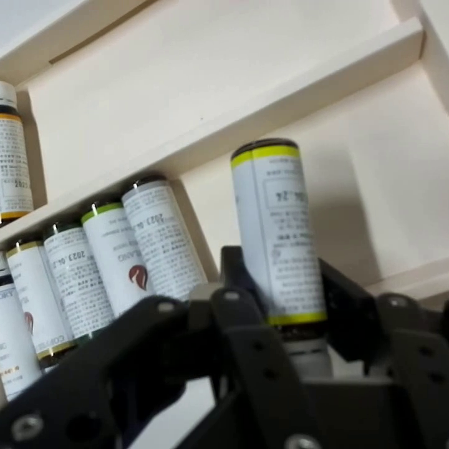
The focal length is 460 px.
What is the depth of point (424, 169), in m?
0.192
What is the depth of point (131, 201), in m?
0.211
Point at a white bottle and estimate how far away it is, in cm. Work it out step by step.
Pixel: (279, 231)
Edges: (245, 267), (316, 254)
Span in pixels = sqrt((316 - 245)^2 + (267 - 254)^2) = 72 px
True span: about 2.3 cm
Distance = focal length * true span / span in pixels = 460 * 2.3 / 72 = 14.7 cm
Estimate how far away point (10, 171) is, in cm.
23.7
